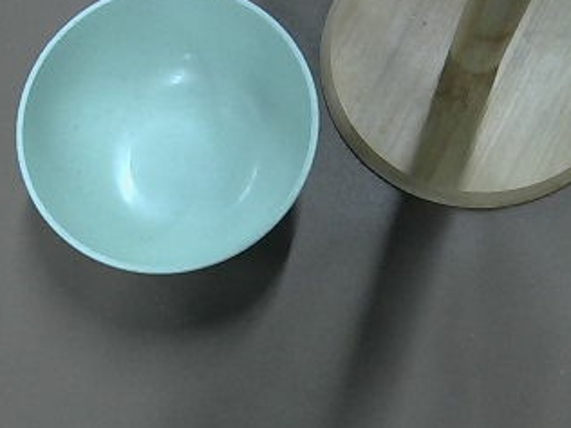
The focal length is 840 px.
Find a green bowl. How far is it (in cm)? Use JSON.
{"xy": [167, 120], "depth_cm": 41.2}
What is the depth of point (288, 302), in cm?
39.9
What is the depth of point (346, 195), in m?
0.404
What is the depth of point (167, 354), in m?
0.401
